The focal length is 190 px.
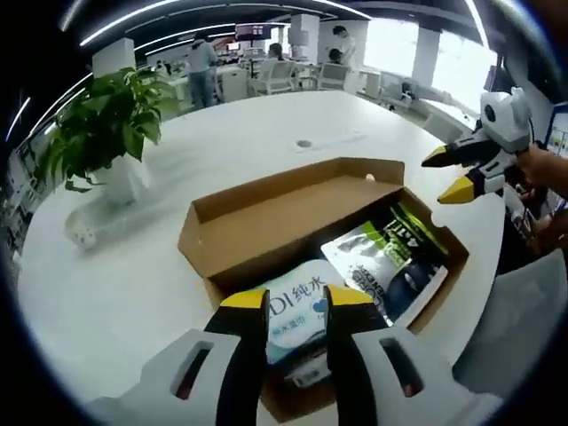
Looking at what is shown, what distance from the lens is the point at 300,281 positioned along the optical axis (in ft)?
0.592

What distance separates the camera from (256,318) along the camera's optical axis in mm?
76

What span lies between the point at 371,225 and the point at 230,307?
0.201 m

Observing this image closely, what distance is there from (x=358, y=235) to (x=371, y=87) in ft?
14.467

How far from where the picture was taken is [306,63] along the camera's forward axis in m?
3.112

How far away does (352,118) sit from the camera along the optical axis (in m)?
0.677

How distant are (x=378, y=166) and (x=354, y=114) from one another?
555 millimetres

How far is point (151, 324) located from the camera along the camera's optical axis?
0.174 m

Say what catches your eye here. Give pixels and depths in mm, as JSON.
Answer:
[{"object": "box", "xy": [231, 232], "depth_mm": 231}, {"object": "white pack", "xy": [297, 306], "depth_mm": 162}, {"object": "green pack", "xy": [416, 238], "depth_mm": 215}]

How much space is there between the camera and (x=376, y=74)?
3048mm

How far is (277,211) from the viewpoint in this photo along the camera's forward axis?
0.269 m

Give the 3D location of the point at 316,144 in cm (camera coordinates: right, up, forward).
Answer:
(6.8, 17.2, 50.4)

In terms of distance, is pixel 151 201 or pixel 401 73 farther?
pixel 401 73

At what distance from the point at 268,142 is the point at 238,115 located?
10.99 inches

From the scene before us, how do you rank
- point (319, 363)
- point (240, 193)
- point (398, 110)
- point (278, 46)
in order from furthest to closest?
point (398, 110) > point (278, 46) > point (240, 193) > point (319, 363)

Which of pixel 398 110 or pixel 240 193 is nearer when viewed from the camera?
pixel 240 193

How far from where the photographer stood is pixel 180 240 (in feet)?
0.494

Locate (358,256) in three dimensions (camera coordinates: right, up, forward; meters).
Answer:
(0.074, -0.057, 0.197)
